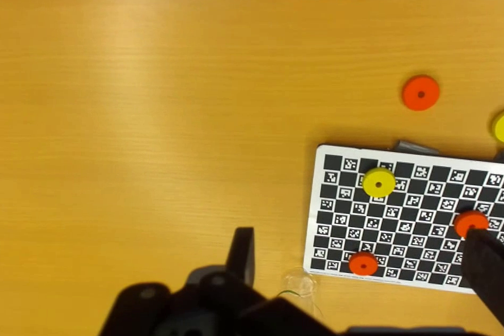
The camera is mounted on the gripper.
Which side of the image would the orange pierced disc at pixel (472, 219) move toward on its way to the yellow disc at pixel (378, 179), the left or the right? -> left
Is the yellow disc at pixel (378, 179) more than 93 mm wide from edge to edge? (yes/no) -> no
